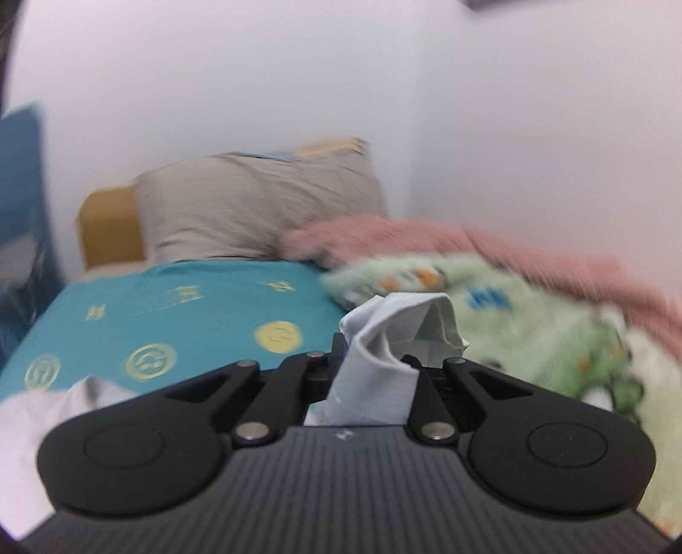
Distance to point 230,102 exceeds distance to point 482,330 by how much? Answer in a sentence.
It's 44.6cm deeper.
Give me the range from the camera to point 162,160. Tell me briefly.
About 79.2cm.
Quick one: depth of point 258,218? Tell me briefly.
Around 73.2cm.
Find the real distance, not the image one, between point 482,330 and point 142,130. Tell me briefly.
About 98.9cm apart.
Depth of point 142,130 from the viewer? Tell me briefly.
73.9cm.
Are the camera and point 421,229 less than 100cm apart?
Yep.
